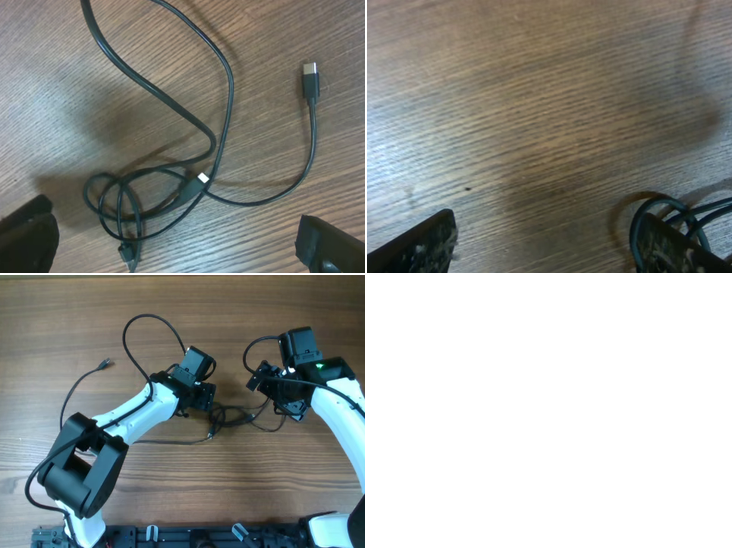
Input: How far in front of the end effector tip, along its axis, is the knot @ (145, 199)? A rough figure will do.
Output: 11cm more.
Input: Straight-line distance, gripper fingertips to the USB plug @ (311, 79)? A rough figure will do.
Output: It's 14cm.
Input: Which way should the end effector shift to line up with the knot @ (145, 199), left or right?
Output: Pretty sure it's left.
